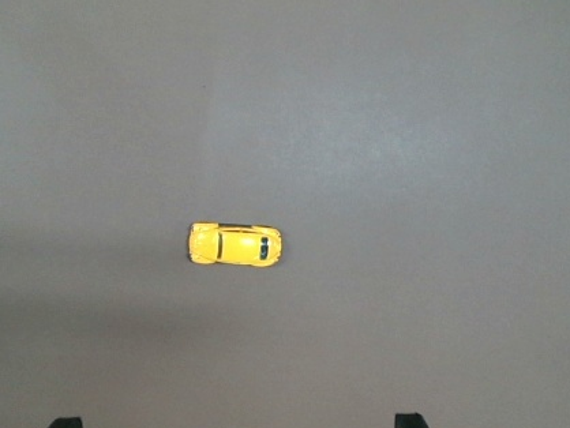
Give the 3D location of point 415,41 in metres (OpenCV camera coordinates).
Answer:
(0.150, -0.199, 0.616)

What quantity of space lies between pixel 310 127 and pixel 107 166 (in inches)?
9.38

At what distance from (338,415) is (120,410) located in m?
0.264

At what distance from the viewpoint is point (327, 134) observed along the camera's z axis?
0.616m

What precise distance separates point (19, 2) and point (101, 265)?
0.309 metres

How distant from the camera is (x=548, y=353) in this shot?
2.120 ft

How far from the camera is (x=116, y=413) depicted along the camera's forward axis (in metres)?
0.621

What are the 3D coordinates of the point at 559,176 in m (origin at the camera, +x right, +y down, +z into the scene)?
(0.328, -0.045, 0.634)

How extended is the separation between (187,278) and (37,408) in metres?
0.239

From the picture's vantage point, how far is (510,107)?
2.055 feet

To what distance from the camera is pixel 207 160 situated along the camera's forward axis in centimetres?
61.1

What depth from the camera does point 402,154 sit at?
0.623 m

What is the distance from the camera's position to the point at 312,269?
0.624m

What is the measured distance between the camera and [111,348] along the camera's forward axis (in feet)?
2.021

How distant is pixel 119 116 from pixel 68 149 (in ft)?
0.227

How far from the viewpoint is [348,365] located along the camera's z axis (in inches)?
24.94

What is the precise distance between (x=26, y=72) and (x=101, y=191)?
157mm

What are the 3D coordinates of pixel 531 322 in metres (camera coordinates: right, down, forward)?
(0.300, 0.133, 0.643)
